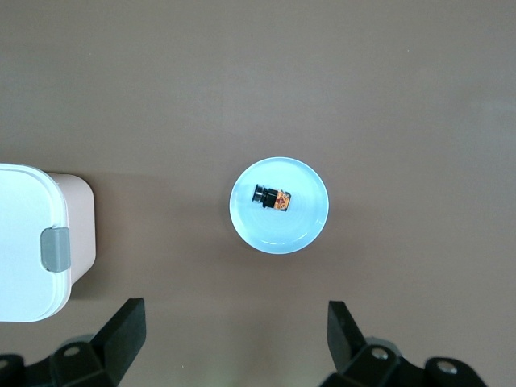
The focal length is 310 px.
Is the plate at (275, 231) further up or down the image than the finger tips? up
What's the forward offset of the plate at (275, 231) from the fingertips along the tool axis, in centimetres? 43.7
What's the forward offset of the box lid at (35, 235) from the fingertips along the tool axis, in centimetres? 27.9
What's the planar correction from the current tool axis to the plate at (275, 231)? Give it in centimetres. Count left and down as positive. -4.4, +6.3
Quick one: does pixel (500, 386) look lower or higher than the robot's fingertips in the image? lower
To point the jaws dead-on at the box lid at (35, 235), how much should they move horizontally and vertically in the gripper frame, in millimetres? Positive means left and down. +309, +31
